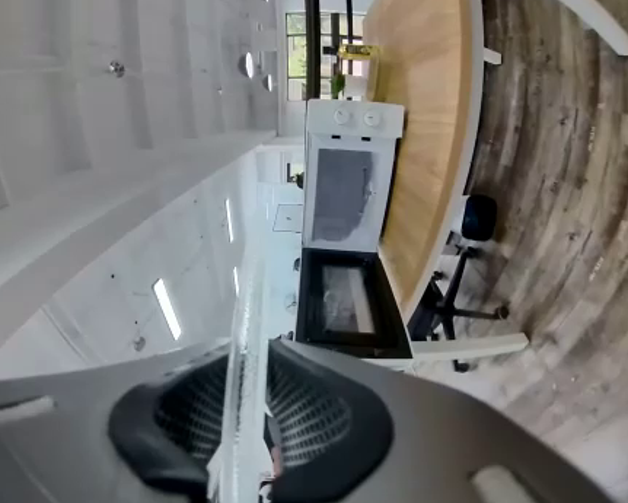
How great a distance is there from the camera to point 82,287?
1.614 m

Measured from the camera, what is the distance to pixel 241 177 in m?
5.092

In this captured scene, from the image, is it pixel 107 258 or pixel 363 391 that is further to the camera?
pixel 107 258

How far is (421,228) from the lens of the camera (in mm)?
470

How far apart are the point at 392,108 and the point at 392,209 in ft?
0.885

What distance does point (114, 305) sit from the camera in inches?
81.66

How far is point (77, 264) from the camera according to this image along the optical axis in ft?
2.343

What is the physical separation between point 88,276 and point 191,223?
2.134m

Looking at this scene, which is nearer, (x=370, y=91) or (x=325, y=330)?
(x=325, y=330)

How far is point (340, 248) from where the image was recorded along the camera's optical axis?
2.266ft

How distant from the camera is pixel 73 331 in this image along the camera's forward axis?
4.782 feet

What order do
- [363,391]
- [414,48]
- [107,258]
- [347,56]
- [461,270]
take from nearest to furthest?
[363,391] → [414,48] → [347,56] → [461,270] → [107,258]

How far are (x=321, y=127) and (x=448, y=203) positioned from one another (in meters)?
0.332

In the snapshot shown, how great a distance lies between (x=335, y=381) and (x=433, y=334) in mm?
1638

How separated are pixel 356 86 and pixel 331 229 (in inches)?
26.40

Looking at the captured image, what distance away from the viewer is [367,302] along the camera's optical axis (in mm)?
525

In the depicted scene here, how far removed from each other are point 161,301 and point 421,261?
3.213 m

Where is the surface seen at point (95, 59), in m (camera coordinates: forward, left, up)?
(0.977, 2.042, 1.928)

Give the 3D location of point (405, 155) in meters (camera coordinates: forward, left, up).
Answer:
(0.532, -0.242, 0.236)

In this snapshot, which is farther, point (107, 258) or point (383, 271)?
point (107, 258)

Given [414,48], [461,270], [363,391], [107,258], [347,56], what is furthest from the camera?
[107,258]

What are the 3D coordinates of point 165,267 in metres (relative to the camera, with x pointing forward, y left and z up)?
(3.050, 2.393, -0.313)

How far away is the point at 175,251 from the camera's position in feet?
10.668
